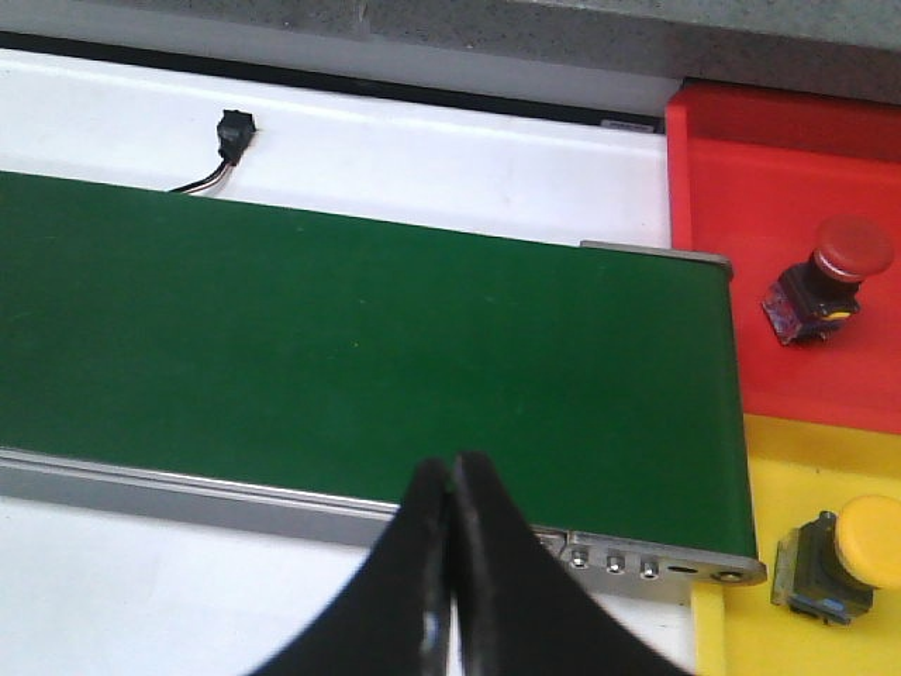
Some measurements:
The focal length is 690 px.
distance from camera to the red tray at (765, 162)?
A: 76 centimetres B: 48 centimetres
B
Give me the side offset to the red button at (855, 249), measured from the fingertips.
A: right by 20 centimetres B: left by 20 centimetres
A
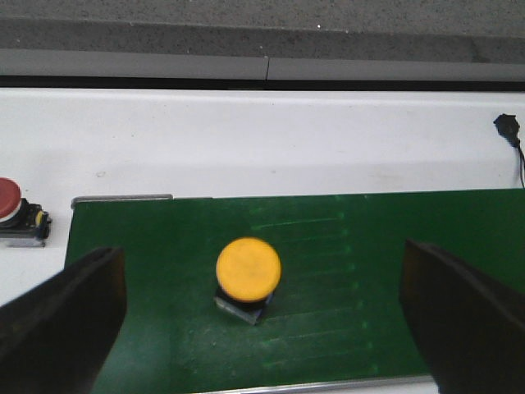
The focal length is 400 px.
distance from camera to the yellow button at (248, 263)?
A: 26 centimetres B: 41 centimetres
A
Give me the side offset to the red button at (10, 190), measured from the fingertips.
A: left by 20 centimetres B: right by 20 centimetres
A
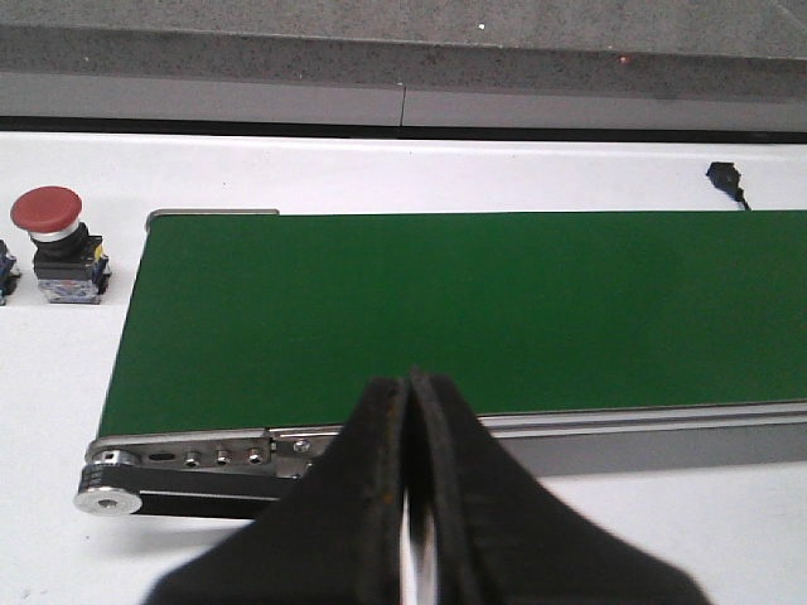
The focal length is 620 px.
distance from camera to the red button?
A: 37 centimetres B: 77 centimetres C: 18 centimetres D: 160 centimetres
A
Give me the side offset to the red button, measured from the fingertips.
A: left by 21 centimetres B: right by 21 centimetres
A
